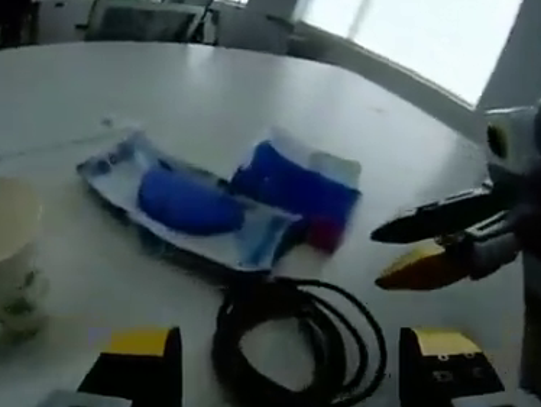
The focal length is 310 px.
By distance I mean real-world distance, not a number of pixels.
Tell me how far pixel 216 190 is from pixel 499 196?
0.898ft

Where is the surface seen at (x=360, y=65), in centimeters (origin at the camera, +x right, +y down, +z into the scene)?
(75.6, -117.7, 236.6)

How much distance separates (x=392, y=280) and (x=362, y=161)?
0.344 m

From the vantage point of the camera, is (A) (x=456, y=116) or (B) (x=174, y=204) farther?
(A) (x=456, y=116)

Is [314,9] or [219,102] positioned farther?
[314,9]

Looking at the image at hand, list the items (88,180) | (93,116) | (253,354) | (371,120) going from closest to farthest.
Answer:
(253,354) < (88,180) < (93,116) < (371,120)

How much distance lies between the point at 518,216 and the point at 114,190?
1.101 feet

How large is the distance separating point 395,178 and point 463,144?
667mm

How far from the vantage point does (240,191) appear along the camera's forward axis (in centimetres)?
33.2

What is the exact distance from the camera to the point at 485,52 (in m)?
1.626

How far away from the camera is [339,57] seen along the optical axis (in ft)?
8.135

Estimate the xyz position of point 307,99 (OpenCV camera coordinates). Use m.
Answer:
(0.086, -0.252, 0.711)

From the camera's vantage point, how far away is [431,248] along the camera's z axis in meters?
0.189

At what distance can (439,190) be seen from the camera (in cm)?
51.6

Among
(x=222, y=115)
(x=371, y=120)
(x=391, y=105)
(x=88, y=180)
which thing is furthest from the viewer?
(x=391, y=105)

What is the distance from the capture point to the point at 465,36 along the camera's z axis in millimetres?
1702

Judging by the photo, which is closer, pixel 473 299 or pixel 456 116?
pixel 473 299

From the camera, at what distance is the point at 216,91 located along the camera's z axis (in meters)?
0.588

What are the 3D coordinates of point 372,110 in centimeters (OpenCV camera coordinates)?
(29.0, -26.5, 82.0)

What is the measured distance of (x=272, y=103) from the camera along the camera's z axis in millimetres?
614

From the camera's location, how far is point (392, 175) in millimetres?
500

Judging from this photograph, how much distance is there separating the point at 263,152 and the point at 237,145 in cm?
9.4

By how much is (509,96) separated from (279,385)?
2.259m
